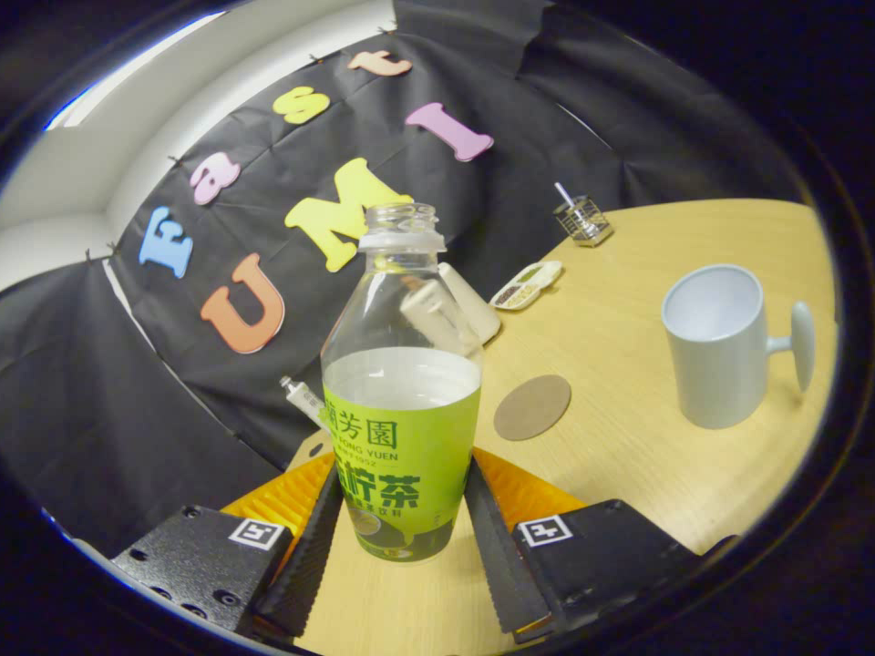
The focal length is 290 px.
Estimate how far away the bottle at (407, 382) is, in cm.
9.6
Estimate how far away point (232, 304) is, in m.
0.825
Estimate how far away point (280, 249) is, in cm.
80.3
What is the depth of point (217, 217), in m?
0.778
